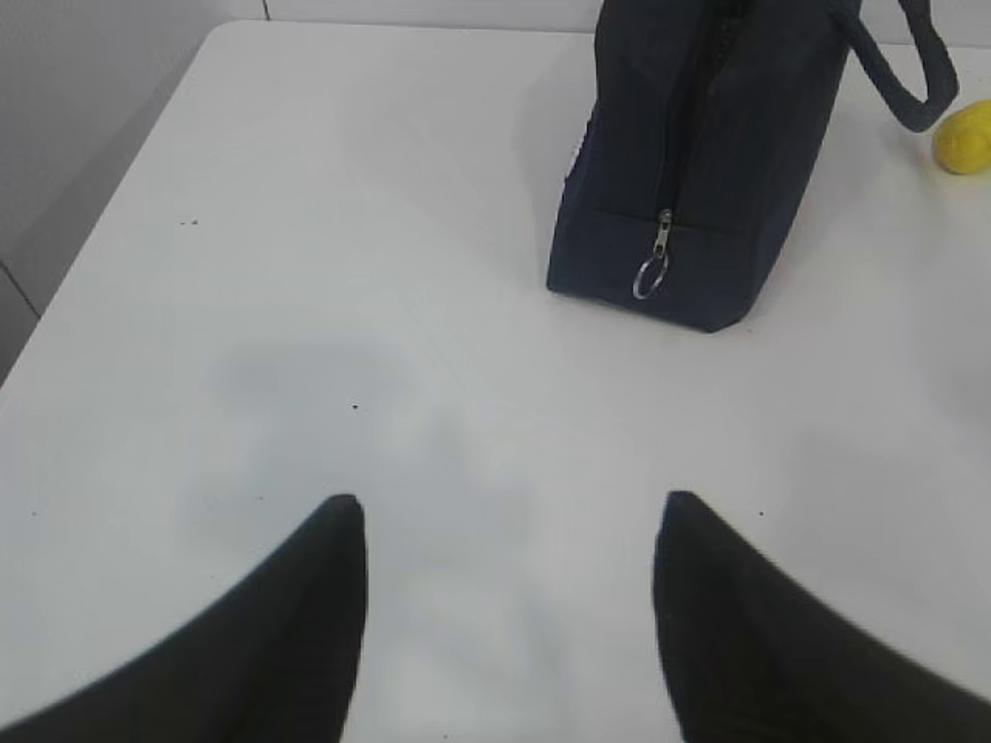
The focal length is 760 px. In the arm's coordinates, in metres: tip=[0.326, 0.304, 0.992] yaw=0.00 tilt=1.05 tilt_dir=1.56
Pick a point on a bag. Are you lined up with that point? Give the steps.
Bag: at (686, 184)
Where the gripper would land if it went straight down: below the image
Gap right in the image ≈ 0.083 m
Gap up in the image ≈ 0.223 m
Image right, in the arm's axes = (cos(yaw), sin(yaw)) = (cos(0.00), sin(0.00)) = (1.000, 0.000)
Image up, in the arm's axes = (-sin(yaw), cos(yaw)) = (0.000, 1.000)
Move = gap right * image right + gap up * image up = 0.083 * (1.000, 0.000) + 0.223 * (0.000, 1.000) = (0.083, 0.223) m
New position = tip + move = (0.326, 0.304) + (0.083, 0.223) = (0.409, 0.527) m
Distance to move = sqrt(0.083^2 + 0.223^2) = 0.238 m
Lined up (within 0.02 m)? 0.238 >= 0.02, so no
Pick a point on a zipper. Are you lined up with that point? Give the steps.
Zipper: at (709, 50)
Where the gripper would land if it went straight down: below the image
Gap right in the image ≈ 0.084 m
Gap up in the image ≈ 0.244 m
Image right, in the arm's axes = (cos(yaw), sin(yaw)) = (cos(0.00), sin(0.00)) = (1.000, 0.000)
Image up, in the arm's axes = (-sin(yaw), cos(yaw)) = (0.000, 1.000)
Move = gap right * image right + gap up * image up = 0.084 * (1.000, 0.000) + 0.244 * (0.000, 1.000) = (0.084, 0.244) m
New position = tip + move = (0.326, 0.304) + (0.084, 0.244) = (0.410, 0.548) m
Distance to move = sqrt(0.084^2 + 0.244^2) = 0.258 m
Lined up (within 0.02 m)? 0.258 >= 0.02, so no
